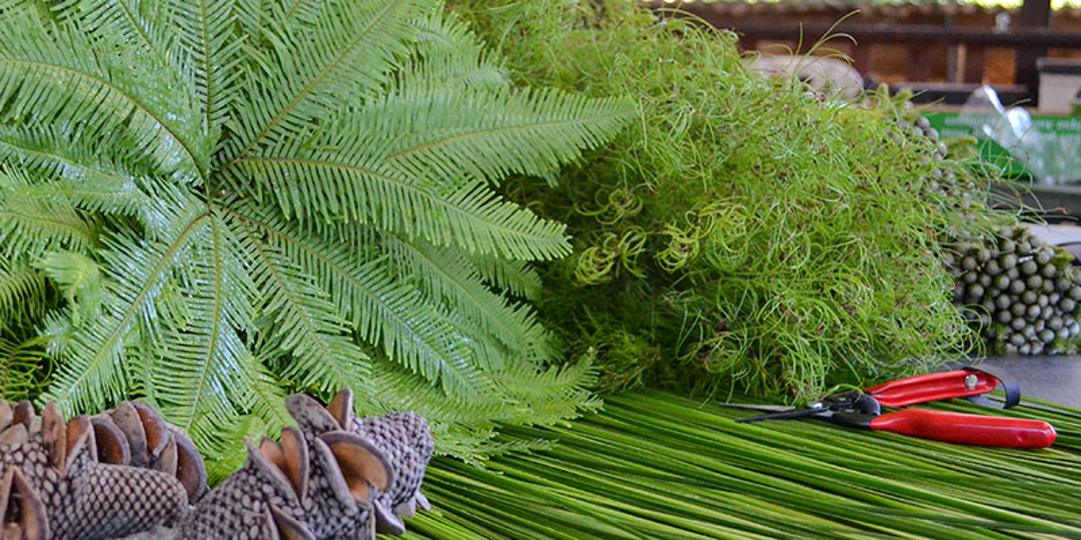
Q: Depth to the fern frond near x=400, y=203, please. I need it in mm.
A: 876mm.
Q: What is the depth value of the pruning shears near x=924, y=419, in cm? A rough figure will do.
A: 90cm.
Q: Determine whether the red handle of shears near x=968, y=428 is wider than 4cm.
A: No.
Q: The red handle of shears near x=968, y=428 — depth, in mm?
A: 888mm.
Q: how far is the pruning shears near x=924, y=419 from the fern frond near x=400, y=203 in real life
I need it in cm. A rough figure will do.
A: 33cm.
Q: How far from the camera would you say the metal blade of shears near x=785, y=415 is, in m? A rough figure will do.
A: 0.92m.
